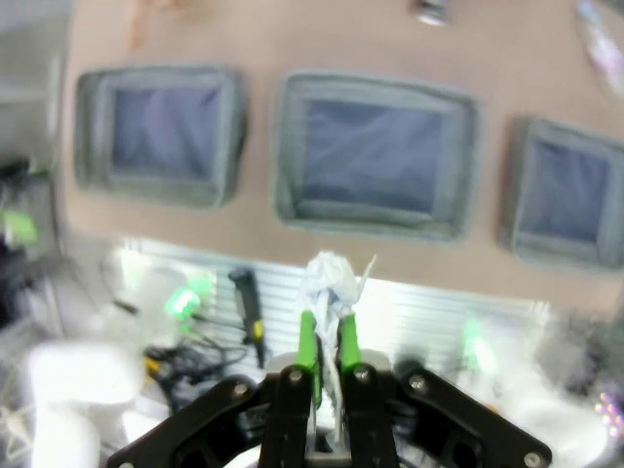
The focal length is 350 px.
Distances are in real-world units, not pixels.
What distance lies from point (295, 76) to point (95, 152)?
1.290ft

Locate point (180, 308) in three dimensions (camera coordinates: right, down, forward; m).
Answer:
(-0.289, 0.145, 0.752)

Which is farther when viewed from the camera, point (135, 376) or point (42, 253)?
point (42, 253)

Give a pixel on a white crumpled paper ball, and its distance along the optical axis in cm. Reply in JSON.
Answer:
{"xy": [331, 279], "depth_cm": 13.5}

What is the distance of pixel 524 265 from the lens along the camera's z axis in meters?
0.567

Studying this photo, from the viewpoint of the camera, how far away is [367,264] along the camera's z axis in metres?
0.597

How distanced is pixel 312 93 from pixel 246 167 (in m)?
0.159

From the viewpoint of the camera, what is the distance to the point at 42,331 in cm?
188.3

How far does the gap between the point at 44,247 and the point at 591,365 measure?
10.146 ft

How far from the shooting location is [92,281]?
172.7cm

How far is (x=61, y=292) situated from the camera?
1.781m

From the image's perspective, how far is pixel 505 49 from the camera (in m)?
0.458

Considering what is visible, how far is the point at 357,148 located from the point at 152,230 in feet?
1.281

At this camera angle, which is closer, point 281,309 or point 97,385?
point 97,385

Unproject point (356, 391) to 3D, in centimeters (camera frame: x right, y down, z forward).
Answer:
(1.3, 4.4, 10.0)

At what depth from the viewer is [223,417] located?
9.2 centimetres

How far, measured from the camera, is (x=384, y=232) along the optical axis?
503 mm

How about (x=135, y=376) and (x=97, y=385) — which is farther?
(x=135, y=376)
